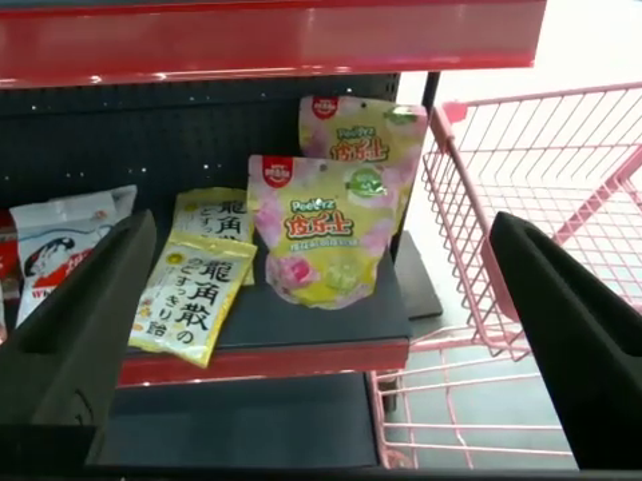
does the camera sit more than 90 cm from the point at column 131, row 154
No.
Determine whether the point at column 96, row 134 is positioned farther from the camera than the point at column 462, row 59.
Yes.
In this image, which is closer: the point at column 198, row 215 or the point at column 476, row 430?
The point at column 198, row 215.
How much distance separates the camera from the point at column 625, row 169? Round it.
About 70 cm.
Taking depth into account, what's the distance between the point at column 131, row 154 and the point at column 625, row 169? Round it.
About 75 cm.
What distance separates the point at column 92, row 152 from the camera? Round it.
About 65 cm.
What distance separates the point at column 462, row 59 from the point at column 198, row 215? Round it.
About 50 cm.
